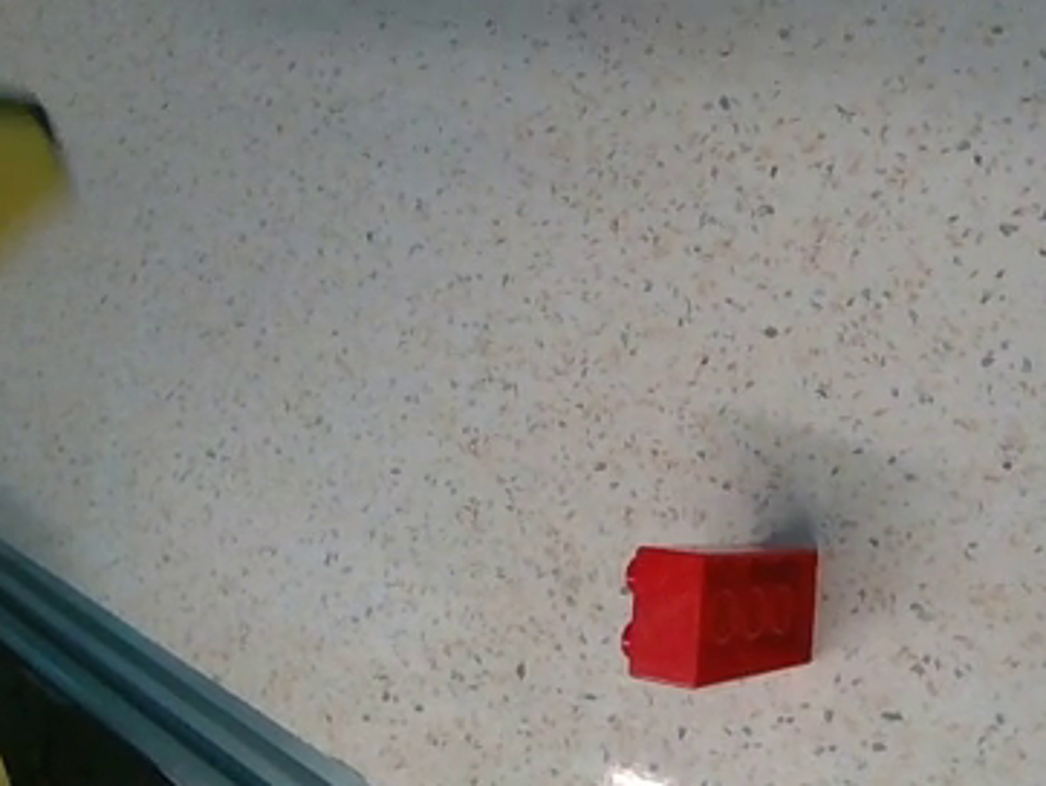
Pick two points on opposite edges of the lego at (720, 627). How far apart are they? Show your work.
Physical size ≈ 3.3 cm
Endpoints: (720, 550), (720, 683)
Apparent size = 683 - 550 = 133 px
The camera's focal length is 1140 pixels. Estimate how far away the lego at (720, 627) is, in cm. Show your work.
Distance from the camera = focal length × physical size / apparent size = 1140 × 3.3 / 133 = 28.3 cm
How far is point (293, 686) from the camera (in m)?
0.43
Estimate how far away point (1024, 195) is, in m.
0.29
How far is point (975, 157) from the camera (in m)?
0.30
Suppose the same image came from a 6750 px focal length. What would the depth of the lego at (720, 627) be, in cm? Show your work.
Distance from the camera = focal length × physical size / apparent size = 6750 × 3.3 / 133 = 167.5 cm
